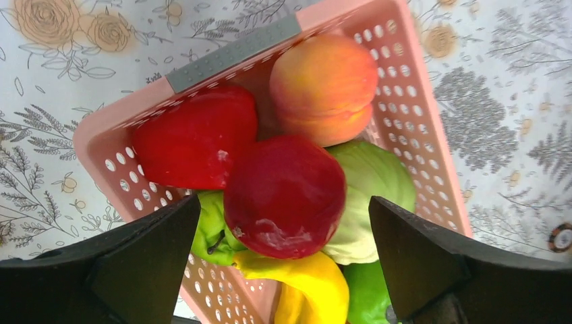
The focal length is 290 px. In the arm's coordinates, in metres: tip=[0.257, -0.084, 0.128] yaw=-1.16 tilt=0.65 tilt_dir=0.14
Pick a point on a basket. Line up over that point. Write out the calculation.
Basket: at (418, 135)
Spot straight below the gripper: (283, 201)
Error right in the picture: about 0.111 m
Error up in the picture: about 0.024 m
Picture right, in the arm's axes = (cos(yaw), sin(yaw)) = (cos(-1.16), sin(-1.16)) = (0.399, -0.917)
Picture up, in the arm's axes = (-sin(yaw), cos(yaw)) = (0.917, 0.399)
Move = error right * picture right + error up * picture up = 0.111 * (0.399, -0.917) + 0.024 * (0.917, 0.399) = (0.066, -0.092) m
Goal = tip + move = (0.257, -0.084) + (0.066, -0.092) = (0.323, -0.176) m
Length of the move = sqrt(0.066^2 + (-0.092)^2) = 0.113 m
Lined up before the move (within 0.02 m)? 0.113 >= 0.02, so no
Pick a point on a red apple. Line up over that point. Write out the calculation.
Red apple: at (283, 192)
Spot straight below the gripper: (283, 201)
Error right in the picture: about -0.001 m
Error up in the picture: about 0.008 m
Picture right, in the arm's axes = (cos(yaw), sin(yaw)) = (cos(-1.16), sin(-1.16)) = (0.399, -0.917)
Picture up, in the arm's axes = (-sin(yaw), cos(yaw)) = (0.917, 0.399)
Move = error right * picture right + error up * picture up = -0.001 * (0.399, -0.917) + 0.008 * (0.917, 0.399) = (0.007, 0.004) m
Goal = tip + move = (0.257, -0.084) + (0.007, 0.004) = (0.264, -0.080) m
Length of the move = sqrt(0.007^2 + 0.004^2) = 0.008 m
Lined up before the move (within 0.02 m)? 0.008 < 0.02, so yes
